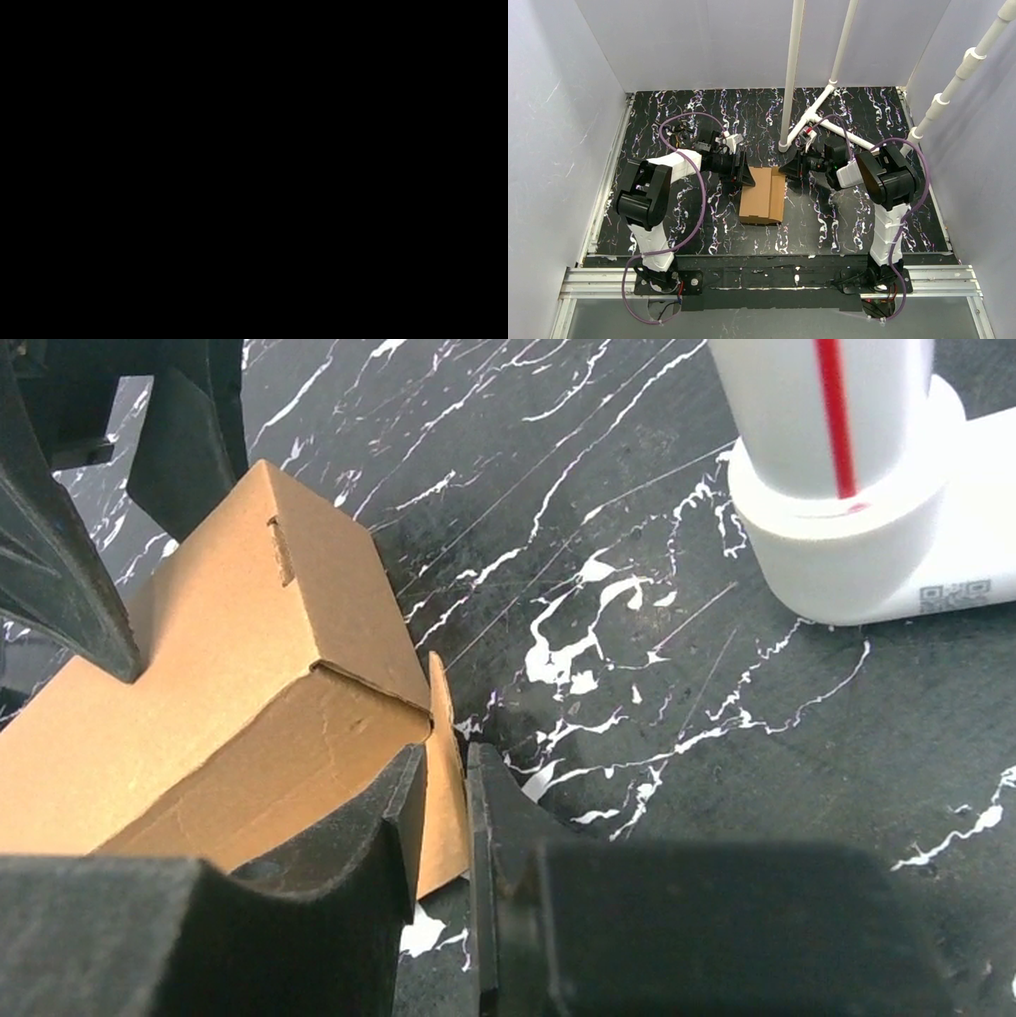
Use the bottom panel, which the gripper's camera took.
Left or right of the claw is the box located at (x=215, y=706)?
left
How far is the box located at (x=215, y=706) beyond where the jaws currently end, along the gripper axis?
about 20 mm
